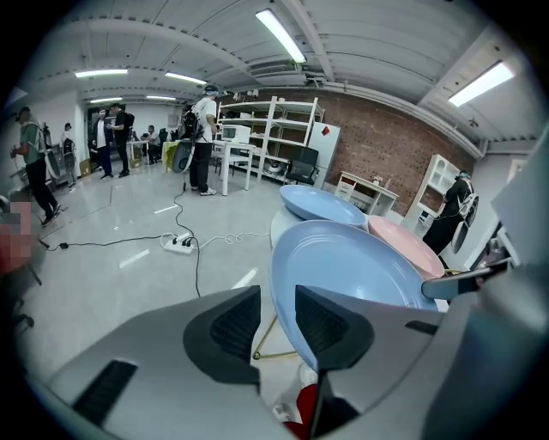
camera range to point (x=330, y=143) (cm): 209.3
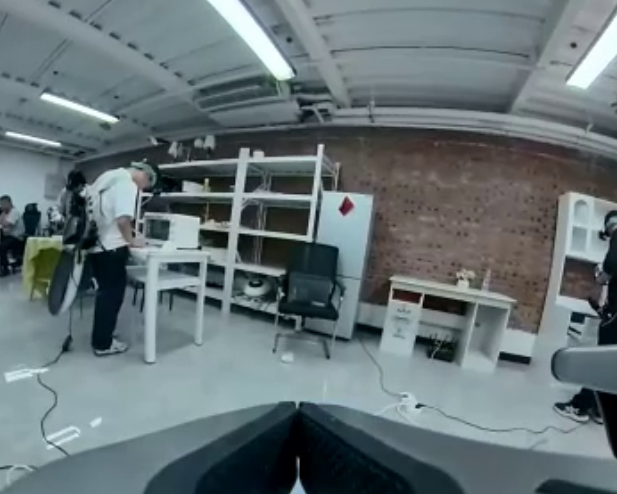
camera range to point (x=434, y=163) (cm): 288.1
